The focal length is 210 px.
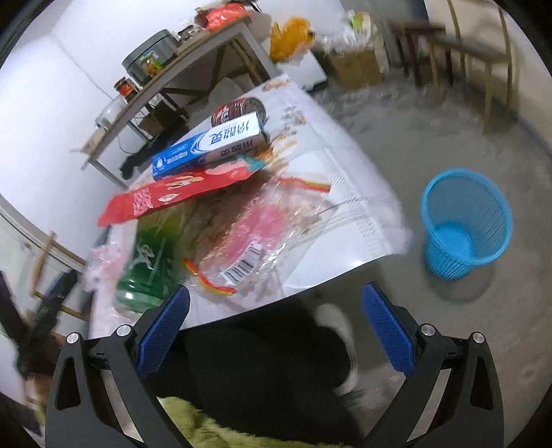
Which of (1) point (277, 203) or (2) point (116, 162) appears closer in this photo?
(1) point (277, 203)

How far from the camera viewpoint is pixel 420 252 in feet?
1.72

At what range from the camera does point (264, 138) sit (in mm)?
291

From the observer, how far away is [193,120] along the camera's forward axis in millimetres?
1103

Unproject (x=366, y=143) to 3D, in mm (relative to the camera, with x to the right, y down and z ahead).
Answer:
(427, -388, 855)

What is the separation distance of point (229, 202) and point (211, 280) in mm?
104

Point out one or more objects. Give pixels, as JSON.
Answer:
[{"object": "blue basket", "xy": [466, 224]}]

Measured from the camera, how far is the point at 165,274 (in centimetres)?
20.6

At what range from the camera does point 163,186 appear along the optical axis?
25.5cm

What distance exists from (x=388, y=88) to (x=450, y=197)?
103.6cm

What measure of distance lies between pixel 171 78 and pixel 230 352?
95.7 centimetres

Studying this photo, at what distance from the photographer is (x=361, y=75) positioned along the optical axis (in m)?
1.03

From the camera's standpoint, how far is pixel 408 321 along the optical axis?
0.07 m

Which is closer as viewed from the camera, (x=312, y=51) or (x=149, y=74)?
(x=149, y=74)

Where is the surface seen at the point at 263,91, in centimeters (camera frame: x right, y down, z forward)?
(-2.6, -35.1, 46.6)

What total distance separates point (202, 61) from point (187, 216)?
1.69 metres

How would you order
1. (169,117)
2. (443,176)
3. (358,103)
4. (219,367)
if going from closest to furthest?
(219,367)
(443,176)
(358,103)
(169,117)

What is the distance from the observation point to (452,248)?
46.5 cm
